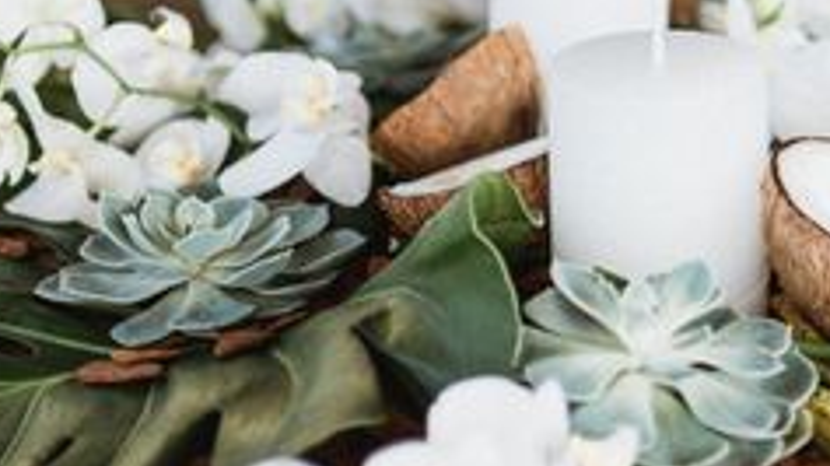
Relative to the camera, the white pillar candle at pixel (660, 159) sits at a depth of 1.3 metres.
